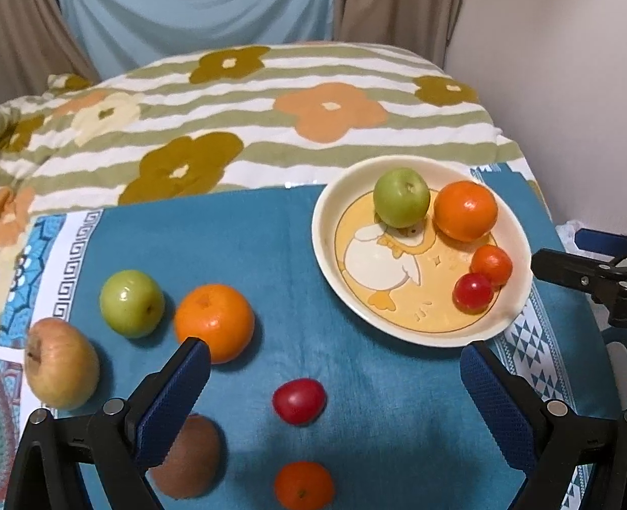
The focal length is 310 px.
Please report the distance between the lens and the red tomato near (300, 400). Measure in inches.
7.1 in
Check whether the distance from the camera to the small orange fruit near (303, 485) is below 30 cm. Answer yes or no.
yes
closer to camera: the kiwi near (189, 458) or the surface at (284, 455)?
the kiwi near (189, 458)
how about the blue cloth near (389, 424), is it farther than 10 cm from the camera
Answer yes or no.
yes
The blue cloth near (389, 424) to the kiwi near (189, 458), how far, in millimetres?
137 mm
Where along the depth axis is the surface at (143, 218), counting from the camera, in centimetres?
30.1 cm
